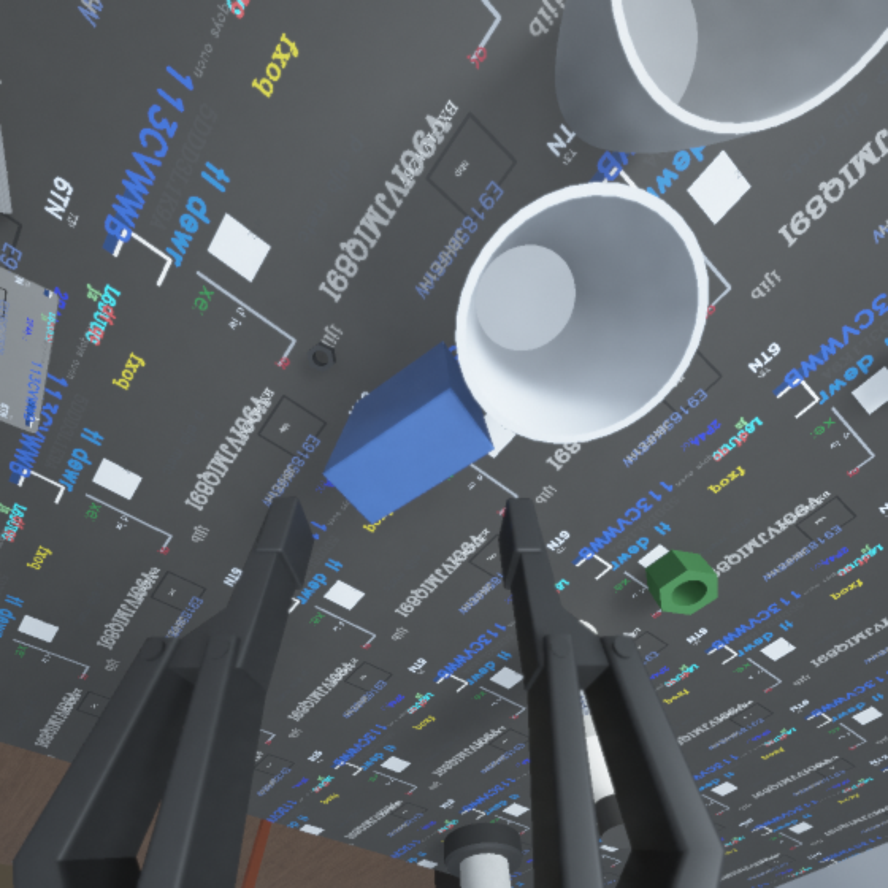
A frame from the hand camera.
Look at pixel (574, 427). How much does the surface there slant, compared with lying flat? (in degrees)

80

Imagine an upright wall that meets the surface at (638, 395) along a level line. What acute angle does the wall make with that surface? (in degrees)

9

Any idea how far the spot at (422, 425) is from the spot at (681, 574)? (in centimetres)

22.5

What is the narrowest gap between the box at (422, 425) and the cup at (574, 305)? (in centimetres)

0.6

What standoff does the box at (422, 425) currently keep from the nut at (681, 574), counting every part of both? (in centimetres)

18.9

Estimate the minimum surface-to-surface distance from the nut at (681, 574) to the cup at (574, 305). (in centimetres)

17.3

